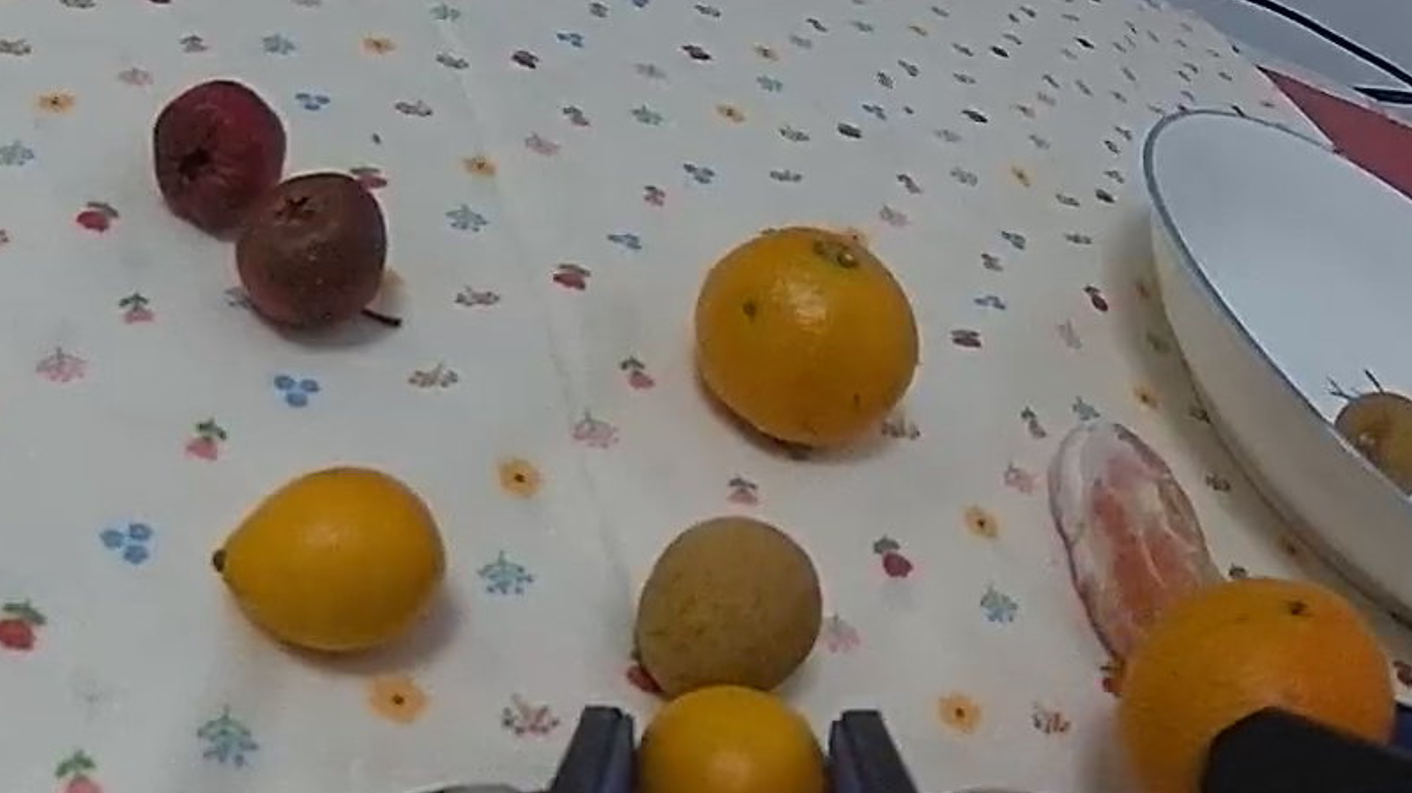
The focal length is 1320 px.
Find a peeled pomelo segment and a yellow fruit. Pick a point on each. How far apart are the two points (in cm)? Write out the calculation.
Peeled pomelo segment: pixel (1123, 514), depth ≈ 23.5 cm
Yellow fruit: pixel (808, 339), depth ≈ 22.5 cm
Offset across the image ≈ 6.6 cm
Depth offset = 23.5 - 22.5 = 1.0 cm
Total distance = √(offset across the image² + depth offset²) = √(6.6² + 1.0²) = 6.7 cm
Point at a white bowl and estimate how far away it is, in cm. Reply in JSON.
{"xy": [1308, 283], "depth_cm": 37.6}
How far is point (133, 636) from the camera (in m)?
0.160
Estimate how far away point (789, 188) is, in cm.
31.2
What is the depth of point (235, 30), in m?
0.274
